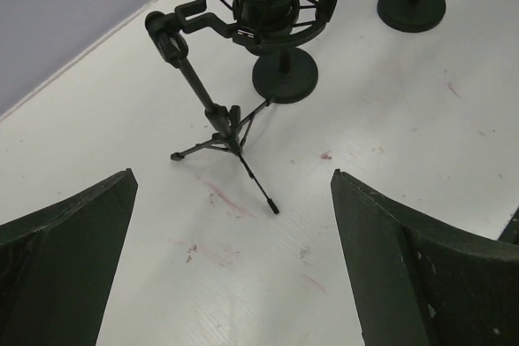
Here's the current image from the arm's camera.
The forward offset of the tripod stand at pixel (219, 115) from the gripper's fingertips along the gripper's axis is 20 cm.
